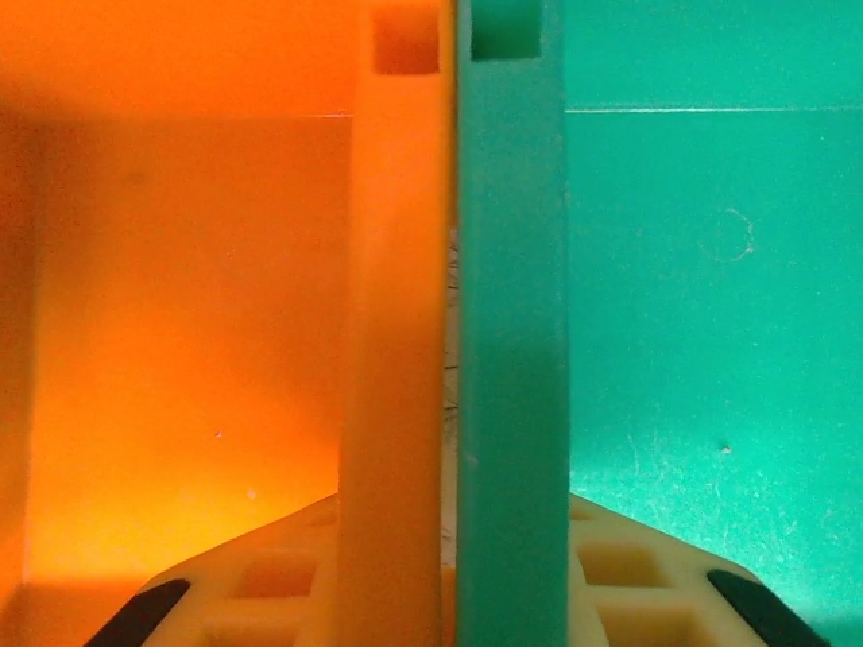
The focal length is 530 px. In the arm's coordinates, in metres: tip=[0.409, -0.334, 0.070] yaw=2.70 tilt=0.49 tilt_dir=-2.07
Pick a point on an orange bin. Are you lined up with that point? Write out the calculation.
Orange bin: pixel (175, 336)
Spot straight below the gripper: (441, 476)
Offset right in the picture: about -0.062 m
Offset up in the picture: about 0.034 m
Picture right, in the arm's axes = (cos(yaw), sin(yaw)) = (cos(2.70), sin(2.70)) = (-0.904, 0.427)
Picture up, in the arm's axes = (-sin(yaw), cos(yaw)) = (-0.427, -0.904)
Move = offset right * picture right + offset up * picture up = -0.062 * (-0.904, 0.427) + 0.034 * (-0.427, -0.904) = (0.042, -0.057) m
New position = tip + move = (0.409, -0.334) + (0.042, -0.057) = (0.451, -0.391) m
Distance to move = sqrt(0.042^2 + (-0.057)^2) = 0.071 m
Lined up (within 0.02 m)? 0.071 >= 0.02, so no
